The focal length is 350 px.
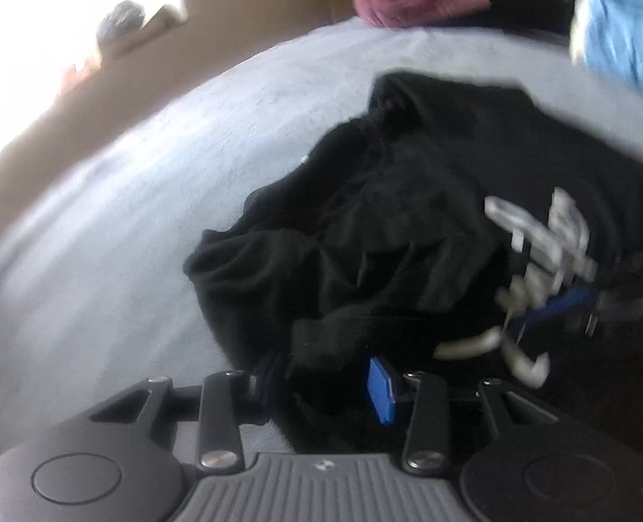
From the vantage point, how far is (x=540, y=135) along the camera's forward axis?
253mm

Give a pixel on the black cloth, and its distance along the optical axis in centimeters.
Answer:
(330, 339), 16.0 centimeters

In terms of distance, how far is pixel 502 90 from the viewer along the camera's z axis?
0.907 ft

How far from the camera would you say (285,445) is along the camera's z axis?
0.152 m

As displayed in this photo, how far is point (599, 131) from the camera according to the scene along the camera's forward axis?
0.915ft

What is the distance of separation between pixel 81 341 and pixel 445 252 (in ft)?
0.947

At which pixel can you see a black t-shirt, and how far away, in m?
[414, 217], 0.241 m

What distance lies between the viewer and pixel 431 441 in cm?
6.5

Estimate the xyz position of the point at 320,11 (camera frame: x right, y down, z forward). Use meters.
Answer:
(-0.006, -1.229, 1.413)

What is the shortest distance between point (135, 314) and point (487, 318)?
24.9 centimetres

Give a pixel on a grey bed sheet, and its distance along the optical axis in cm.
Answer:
[132,236], 32.1 cm

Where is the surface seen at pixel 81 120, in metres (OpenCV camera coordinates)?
(-0.811, -0.488, 0.925)

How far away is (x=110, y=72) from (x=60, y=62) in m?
0.533

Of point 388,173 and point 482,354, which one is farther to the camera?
point 388,173

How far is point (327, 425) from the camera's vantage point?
0.490 ft

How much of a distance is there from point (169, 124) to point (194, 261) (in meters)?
0.384

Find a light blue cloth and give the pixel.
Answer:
(639, 34)

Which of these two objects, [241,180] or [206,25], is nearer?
[241,180]

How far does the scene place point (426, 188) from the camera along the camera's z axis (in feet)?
0.852

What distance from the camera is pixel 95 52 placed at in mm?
1026

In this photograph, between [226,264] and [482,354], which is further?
[226,264]
